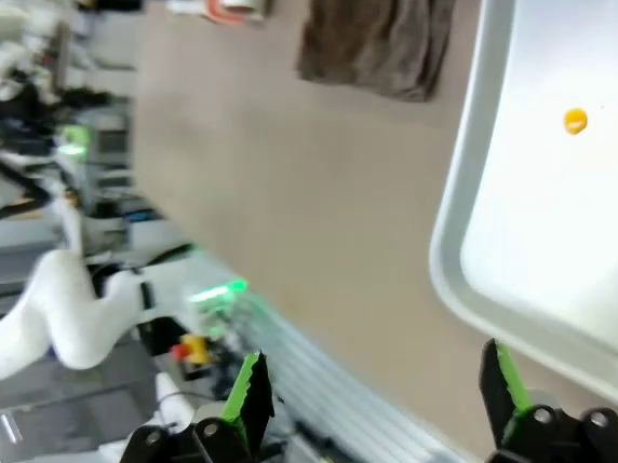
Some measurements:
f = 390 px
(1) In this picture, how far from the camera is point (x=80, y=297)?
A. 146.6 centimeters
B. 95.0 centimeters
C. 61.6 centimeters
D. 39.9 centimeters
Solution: C.
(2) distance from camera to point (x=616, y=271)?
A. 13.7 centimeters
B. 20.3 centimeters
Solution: B.
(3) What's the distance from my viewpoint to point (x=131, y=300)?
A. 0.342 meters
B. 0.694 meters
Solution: B.
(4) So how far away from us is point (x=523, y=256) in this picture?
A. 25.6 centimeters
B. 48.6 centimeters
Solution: A.
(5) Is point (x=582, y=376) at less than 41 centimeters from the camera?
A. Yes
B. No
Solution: A.
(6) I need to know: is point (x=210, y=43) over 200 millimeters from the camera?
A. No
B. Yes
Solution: B.
